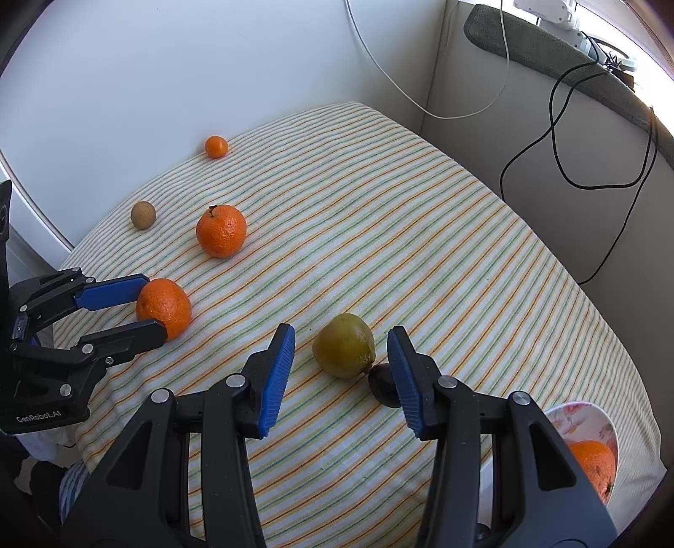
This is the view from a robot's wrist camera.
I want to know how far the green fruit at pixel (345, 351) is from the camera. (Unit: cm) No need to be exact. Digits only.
12

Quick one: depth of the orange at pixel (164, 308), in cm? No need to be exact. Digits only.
13

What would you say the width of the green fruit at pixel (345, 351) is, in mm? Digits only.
32

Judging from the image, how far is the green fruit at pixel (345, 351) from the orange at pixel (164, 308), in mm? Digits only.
106

